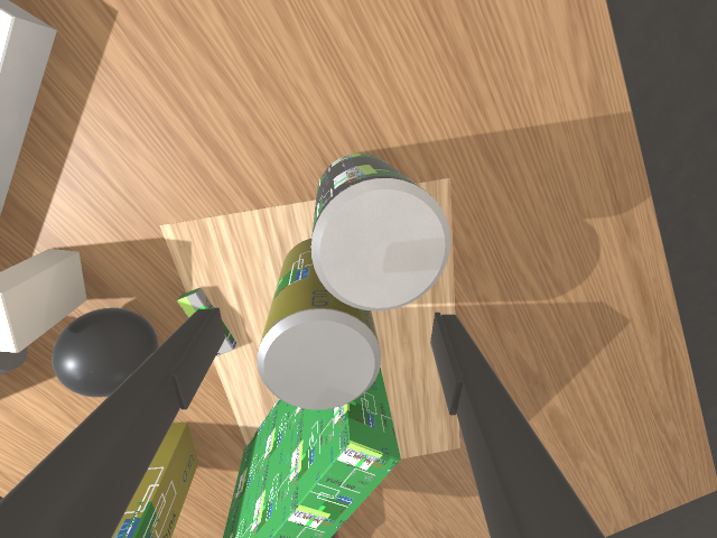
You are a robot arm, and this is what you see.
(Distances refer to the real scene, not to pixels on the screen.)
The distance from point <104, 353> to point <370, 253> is 20.8 centimeters.
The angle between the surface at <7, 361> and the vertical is 0°.
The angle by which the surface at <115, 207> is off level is 0°.
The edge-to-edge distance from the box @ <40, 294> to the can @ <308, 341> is 15.4 centimeters.
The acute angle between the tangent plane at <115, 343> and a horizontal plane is 56°.
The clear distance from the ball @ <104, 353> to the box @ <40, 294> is 0.6 centimeters.
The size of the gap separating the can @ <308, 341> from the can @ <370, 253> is 0.5 centimeters.
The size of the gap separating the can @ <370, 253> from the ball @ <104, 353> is 15.8 centimeters.
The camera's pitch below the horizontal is 66°.
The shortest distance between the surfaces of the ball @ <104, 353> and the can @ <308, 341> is 10.5 centimeters.
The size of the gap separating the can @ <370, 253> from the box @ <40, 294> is 18.7 centimeters.
